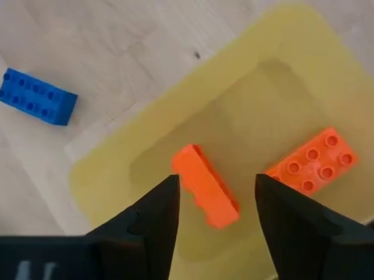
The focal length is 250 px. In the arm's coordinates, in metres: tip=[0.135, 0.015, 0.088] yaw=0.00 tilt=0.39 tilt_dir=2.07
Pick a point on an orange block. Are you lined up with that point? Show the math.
Orange block: at (205, 185)
Where the gripper would land: (229, 161)
Offset right in the image ≈ -0.015 m
Offset up in the image ≈ -0.014 m
Image right, in the arm's axes = (cos(yaw), sin(yaw)) = (cos(0.00), sin(0.00)) = (1.000, 0.000)
Image up, in the arm's axes = (-sin(yaw), cos(yaw)) = (0.000, 1.000)
Move = offset right * image right + offset up * image up = -0.015 * (1.000, 0.000) + (-0.014) * (0.000, 1.000) = (-0.015, -0.014) m
New position = tip + move = (0.135, 0.015) + (-0.015, -0.014) = (0.120, 0.001) m
Length of the move = sqrt((-0.015)^2 + (-0.014)^2) = 0.021 m
Lined up (within 0.02 m)? 0.021 >= 0.02, so no
